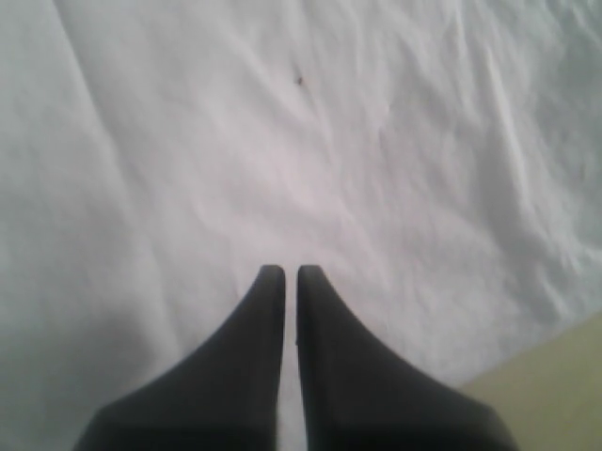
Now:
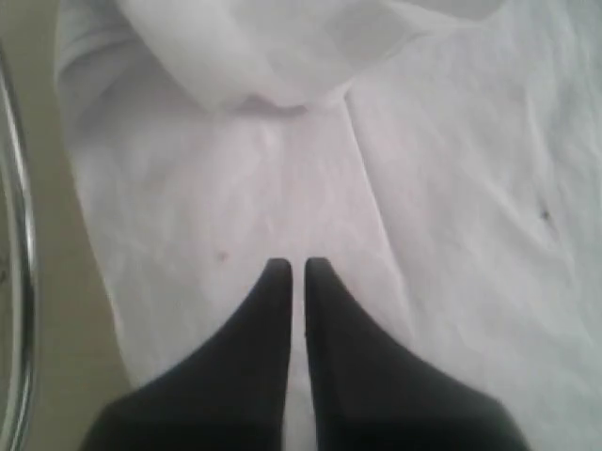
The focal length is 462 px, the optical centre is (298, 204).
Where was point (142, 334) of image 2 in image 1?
out of view
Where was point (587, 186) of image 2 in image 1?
[342, 50]
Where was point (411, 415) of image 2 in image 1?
on the gripper
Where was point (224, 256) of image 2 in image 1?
out of view
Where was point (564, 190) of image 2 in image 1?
[319, 53]
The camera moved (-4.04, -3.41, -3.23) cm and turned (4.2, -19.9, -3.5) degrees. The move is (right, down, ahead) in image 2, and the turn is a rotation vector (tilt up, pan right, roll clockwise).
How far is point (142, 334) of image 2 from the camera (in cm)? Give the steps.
Same point in image 1: out of view, so can't triangulate
Depth by eye: about 18.0 cm
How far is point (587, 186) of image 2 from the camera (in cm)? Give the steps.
Same point in image 1: (342, 50)
Lens distortion: small
Corrected for the turn = (342, 50) rotated by (-4.2, 19.9, 3.5) degrees = (523, 82)
Disparity in y = 82 - 186 = -104 px
Pixels from centre = 82 - 204 = -122 px
Depth = (focal length * move down - pixels from centre * move ahead) / disparity = (462 * (-3.41) - (-122) * (-3.23)) / (-104) = (-1575.42 - 394.06) / (-104) = -1969.48 / (-104) = 18.9 cm
